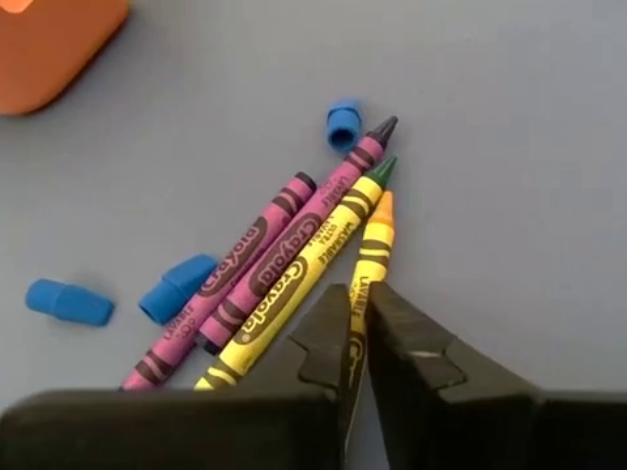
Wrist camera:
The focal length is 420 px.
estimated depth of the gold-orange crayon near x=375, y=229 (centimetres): 12.2
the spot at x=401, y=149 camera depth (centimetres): 13.6
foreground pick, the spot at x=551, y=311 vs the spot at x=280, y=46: spot at x=551, y=311
